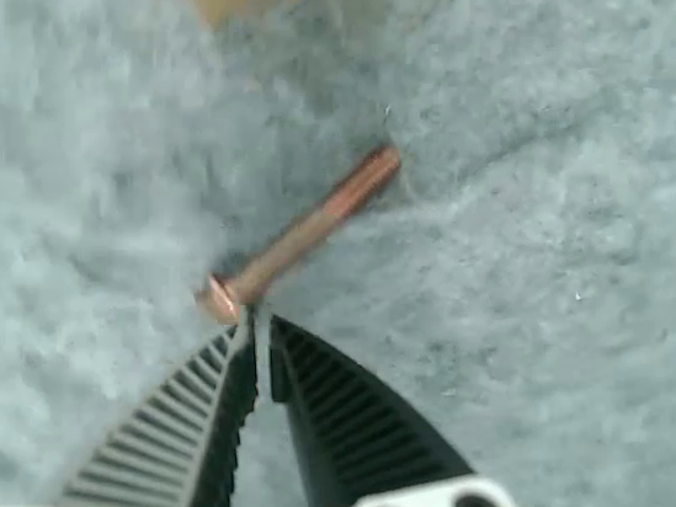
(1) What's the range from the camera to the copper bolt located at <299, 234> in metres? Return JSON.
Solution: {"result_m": 0.175}
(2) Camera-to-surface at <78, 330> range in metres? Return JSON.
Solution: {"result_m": 0.176}
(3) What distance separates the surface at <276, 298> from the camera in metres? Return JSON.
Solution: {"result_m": 0.178}
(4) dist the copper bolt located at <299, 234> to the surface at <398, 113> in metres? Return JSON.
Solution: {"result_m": 0.049}
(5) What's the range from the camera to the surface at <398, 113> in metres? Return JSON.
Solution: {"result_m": 0.178}
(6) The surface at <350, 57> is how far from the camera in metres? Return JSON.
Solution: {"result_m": 0.177}
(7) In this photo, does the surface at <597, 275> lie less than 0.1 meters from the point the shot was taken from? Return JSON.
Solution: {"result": false}
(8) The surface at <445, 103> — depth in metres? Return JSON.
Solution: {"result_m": 0.178}
